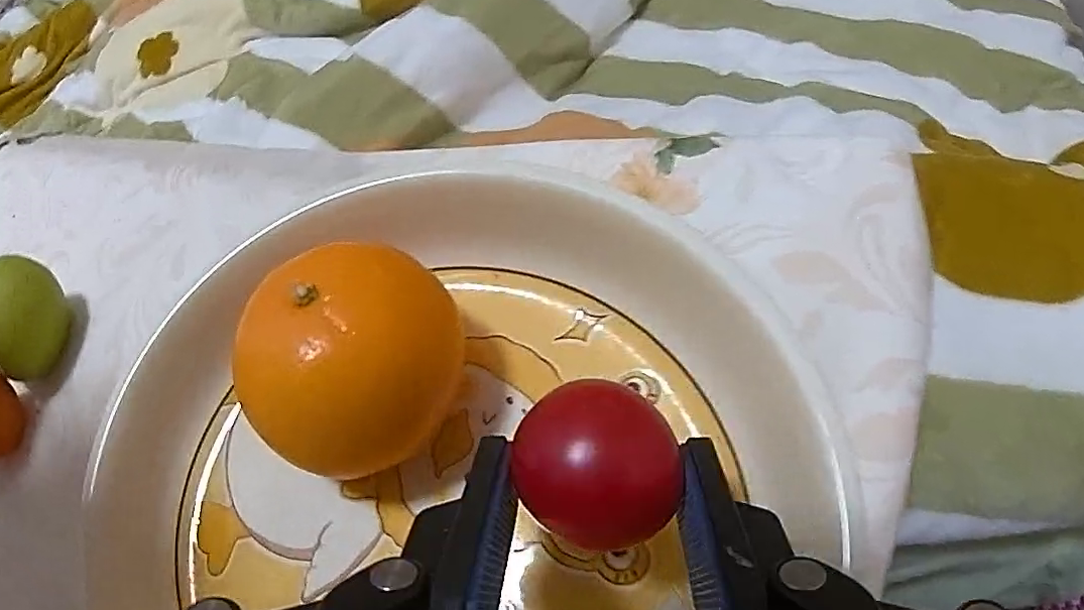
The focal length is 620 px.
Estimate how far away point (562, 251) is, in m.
0.170
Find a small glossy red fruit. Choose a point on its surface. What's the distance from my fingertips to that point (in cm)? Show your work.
Where the fingertips would meet: pixel (596, 474), depth ≈ 12.9 cm
Small glossy red fruit: pixel (592, 453), depth ≈ 10.2 cm
Forward = object depth − fingertip depth = 10.2 − 12.9 = -2.7 cm
Right of the fingertips ≈ -0.1 cm
Down from the fingertips ≈ -1.1 cm
Straight-line distance = √(forward² + right² + down²) = √((-2.7)² + (-0.1)² + (-1.1)²) = 2.9 cm
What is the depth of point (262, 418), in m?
0.126
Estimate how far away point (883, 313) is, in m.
0.157
